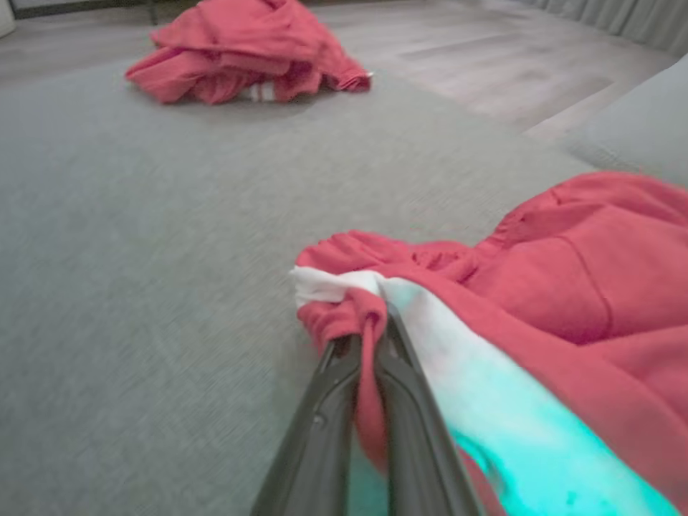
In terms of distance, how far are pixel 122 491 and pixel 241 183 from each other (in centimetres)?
15.9

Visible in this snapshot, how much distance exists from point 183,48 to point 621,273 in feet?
1.061

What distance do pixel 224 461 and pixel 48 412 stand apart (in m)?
0.072

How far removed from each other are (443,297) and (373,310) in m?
0.022

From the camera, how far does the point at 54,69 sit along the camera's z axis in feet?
4.226

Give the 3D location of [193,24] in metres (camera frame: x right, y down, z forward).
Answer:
(-0.111, -0.172, 0.278)

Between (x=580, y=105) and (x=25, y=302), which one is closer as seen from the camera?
(x=25, y=302)

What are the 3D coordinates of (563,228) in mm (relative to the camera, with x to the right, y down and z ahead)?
(98, -13, 154)

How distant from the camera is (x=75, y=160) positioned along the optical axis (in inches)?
9.11

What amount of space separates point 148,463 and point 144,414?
18 mm

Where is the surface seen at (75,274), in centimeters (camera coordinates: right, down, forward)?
(-12.4, 0.8, 16.9)

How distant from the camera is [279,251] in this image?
178mm

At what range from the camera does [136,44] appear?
4.893 ft

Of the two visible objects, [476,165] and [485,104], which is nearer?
[476,165]

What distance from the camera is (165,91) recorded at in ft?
0.909

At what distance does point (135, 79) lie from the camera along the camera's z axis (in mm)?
292

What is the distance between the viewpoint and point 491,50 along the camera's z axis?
1.914 m

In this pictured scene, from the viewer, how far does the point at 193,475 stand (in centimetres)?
11.3

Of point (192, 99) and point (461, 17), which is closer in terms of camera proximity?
point (192, 99)

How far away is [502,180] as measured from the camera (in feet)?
0.790

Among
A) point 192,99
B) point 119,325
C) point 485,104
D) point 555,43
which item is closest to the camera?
point 119,325

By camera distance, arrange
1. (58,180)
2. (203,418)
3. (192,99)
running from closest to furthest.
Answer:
(203,418)
(58,180)
(192,99)

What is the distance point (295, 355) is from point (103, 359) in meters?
0.076
